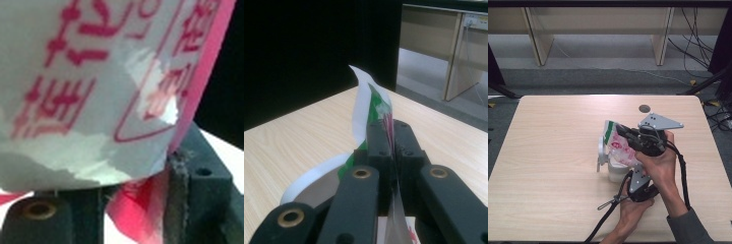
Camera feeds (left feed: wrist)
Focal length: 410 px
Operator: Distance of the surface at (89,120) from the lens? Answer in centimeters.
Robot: About 6.4 cm
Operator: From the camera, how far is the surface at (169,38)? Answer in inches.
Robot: About 2.4 in
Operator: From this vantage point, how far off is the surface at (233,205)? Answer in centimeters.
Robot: About 7.4 cm
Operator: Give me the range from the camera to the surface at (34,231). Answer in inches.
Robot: About 2.6 in
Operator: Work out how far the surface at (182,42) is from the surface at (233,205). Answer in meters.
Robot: About 0.031 m
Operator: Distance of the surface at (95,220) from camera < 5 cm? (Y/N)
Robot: N
